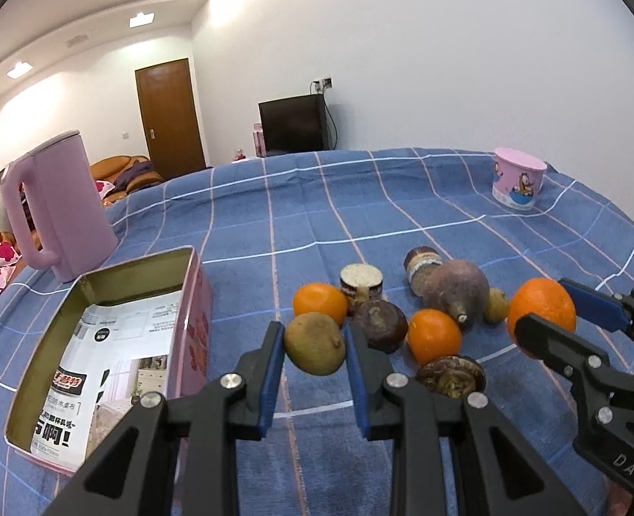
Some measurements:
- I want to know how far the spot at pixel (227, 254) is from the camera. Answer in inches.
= 11.6
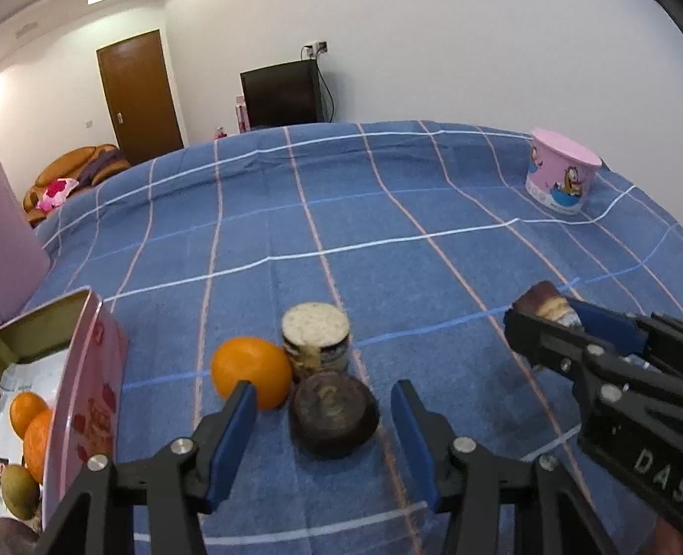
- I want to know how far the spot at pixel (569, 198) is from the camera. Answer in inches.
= 11.2
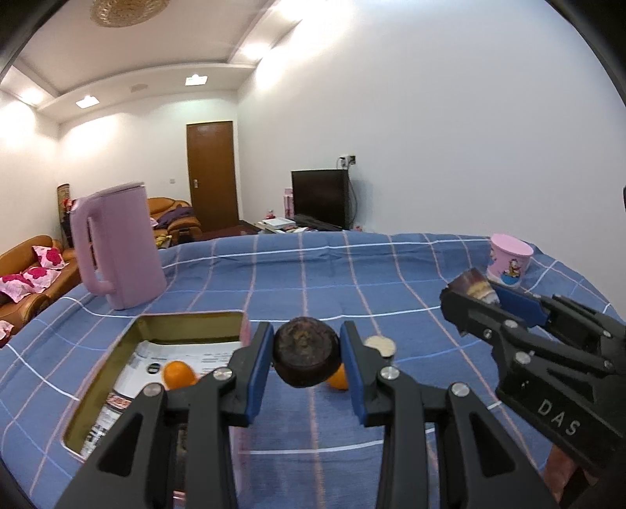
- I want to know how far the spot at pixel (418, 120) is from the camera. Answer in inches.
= 42.4
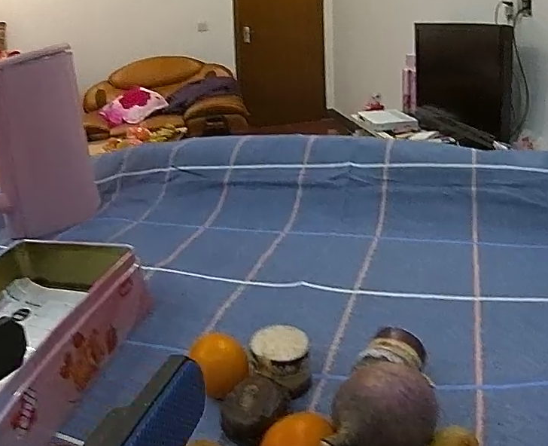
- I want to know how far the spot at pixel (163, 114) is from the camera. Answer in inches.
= 136.9
